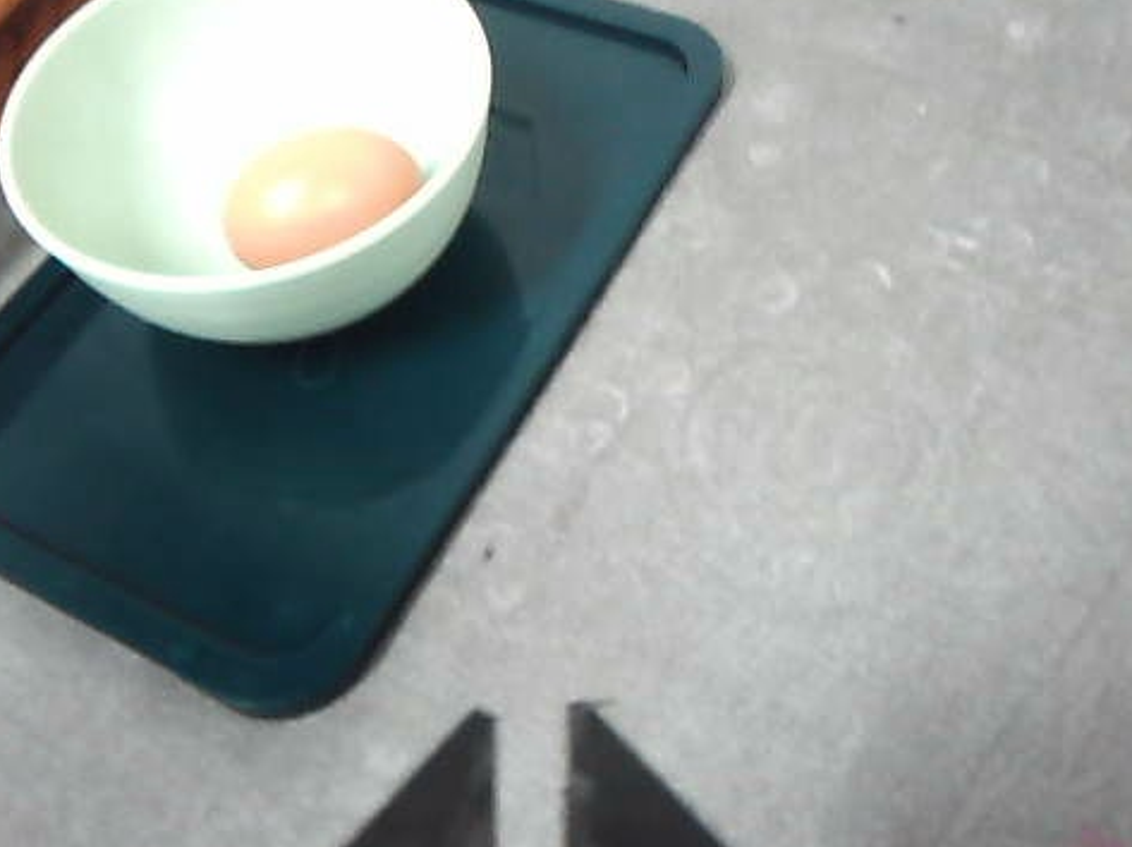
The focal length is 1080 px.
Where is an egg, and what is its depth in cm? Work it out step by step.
Pixel: (324, 185)
Edges: (225, 235), (401, 147)
Apparent size = √((401 − 225)² + (235 − 147)²) = 197 px
Actual size ≈ 5.7 cm
Depth = focal length × actual size ÷ apparent size = 1080 × 5.7 ÷ 197 = 31.2 cm
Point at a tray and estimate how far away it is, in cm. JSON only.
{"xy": [233, 508], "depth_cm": 29.9}
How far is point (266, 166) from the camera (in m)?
0.31
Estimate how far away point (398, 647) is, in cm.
27.9
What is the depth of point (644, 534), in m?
0.29
